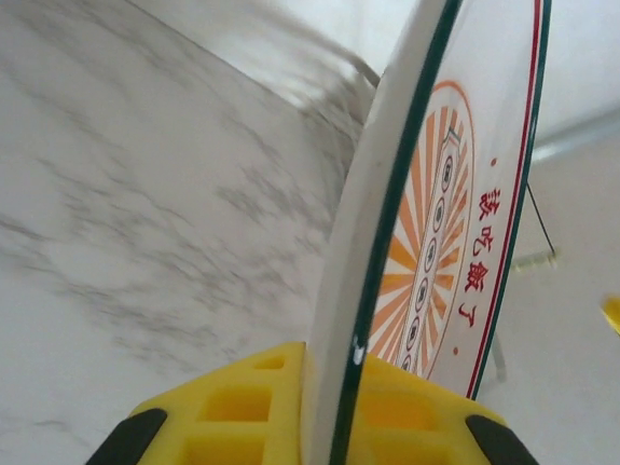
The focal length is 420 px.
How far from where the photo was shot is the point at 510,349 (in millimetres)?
782

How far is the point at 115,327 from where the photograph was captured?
28.2 cm

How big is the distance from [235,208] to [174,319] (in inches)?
5.29

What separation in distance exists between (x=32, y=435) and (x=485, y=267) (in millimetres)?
249

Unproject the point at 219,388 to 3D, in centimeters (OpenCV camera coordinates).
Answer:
(-1.5, 2.6, 7.1)

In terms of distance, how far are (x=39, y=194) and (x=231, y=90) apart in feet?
0.848

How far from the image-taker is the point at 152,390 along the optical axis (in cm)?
28.8

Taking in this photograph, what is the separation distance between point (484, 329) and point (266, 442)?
15.8 cm

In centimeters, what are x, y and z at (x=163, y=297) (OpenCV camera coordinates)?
(-11.1, 4.9, 31.8)

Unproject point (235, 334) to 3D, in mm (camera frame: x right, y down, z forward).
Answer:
(-64, 89, 365)

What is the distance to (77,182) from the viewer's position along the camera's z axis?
0.290 metres

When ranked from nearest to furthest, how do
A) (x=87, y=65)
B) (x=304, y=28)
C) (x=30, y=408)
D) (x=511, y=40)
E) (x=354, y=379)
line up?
(x=354, y=379)
(x=511, y=40)
(x=30, y=408)
(x=87, y=65)
(x=304, y=28)

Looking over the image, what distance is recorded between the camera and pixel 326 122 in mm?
618

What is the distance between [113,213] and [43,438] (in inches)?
5.85

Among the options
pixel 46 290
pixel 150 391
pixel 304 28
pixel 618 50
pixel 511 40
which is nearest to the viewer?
pixel 511 40

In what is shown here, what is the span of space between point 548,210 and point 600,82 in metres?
0.239

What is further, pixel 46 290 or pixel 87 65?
pixel 87 65

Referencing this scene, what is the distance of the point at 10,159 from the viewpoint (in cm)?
25.9

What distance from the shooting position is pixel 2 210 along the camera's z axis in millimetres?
247

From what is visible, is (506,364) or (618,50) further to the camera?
(506,364)

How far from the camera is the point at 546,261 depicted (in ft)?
2.529

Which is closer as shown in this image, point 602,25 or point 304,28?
point 304,28

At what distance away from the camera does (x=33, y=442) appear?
225mm
